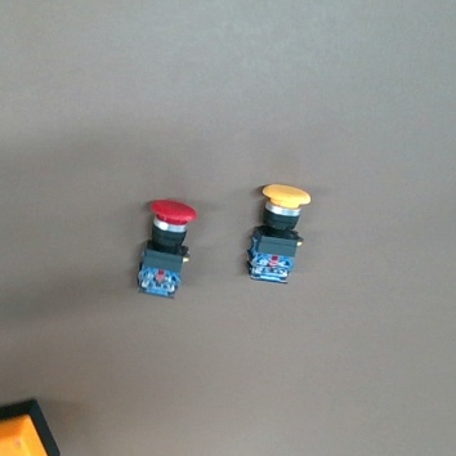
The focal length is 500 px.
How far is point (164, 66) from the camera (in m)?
0.384
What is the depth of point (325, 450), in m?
0.530
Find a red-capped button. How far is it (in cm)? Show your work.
Pixel: (173, 213)
Edge pixels: (155, 212), (196, 212)
Size in pixels = 196 - 155 = 41 px
Real size ≈ 3.5 cm
Depth = focal length * real size / size in pixels = 500 * 3.5 / 41 = 42.7 cm
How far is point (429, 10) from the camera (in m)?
0.369
